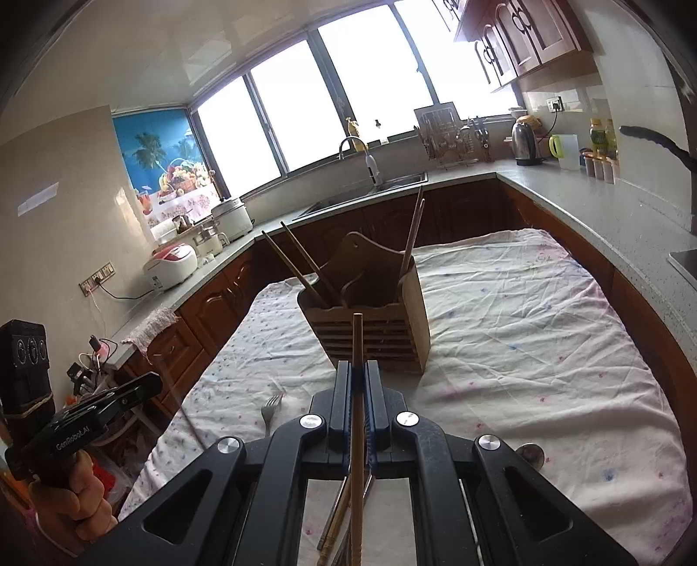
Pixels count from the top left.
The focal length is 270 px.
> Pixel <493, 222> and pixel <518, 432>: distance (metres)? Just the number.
1.224
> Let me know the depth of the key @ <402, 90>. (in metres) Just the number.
Not in the image
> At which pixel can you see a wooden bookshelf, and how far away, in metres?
Wooden bookshelf not visible
